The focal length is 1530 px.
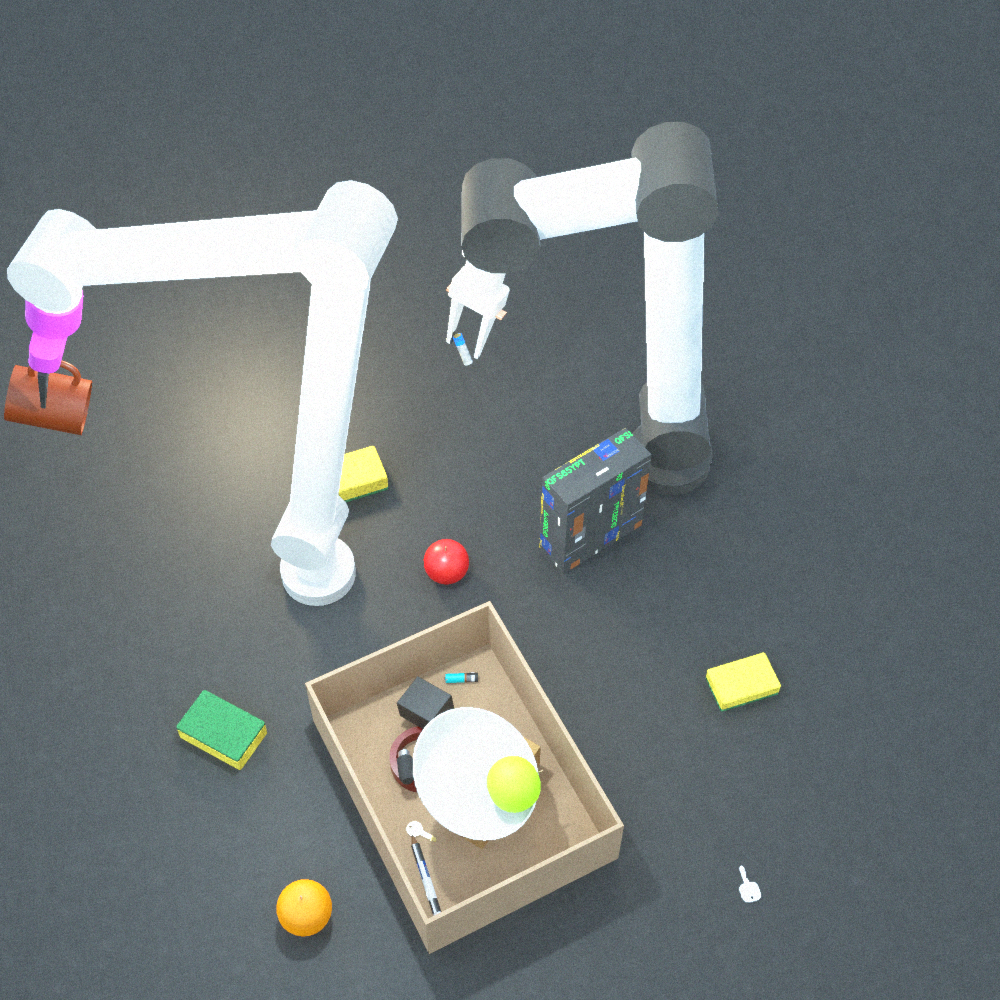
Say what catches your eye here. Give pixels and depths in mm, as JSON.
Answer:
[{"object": "battery", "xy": [461, 677], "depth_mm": 2324}, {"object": "marker", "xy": [425, 876], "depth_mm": 2147}]

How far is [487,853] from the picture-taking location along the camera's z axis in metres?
2.18

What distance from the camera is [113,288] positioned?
279.4 cm

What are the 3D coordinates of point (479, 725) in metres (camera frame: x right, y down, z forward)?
(-0.029, 0.322, 2.177)

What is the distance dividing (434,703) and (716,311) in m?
0.96

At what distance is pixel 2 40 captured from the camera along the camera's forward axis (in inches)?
125.43

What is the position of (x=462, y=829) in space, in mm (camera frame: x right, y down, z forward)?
(-52, 453, 2096)

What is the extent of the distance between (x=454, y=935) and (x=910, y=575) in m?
0.94

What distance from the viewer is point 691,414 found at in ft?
7.92

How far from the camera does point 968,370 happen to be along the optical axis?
2.69 metres

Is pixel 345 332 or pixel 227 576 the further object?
pixel 227 576

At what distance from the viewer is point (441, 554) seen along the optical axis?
2391 millimetres

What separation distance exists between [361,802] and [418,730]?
0.17 m

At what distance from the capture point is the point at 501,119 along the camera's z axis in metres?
3.05

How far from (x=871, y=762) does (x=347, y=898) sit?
793 millimetres

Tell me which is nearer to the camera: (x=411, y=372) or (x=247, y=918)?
(x=247, y=918)

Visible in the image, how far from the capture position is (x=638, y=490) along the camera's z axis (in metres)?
2.40

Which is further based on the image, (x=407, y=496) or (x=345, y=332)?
(x=407, y=496)
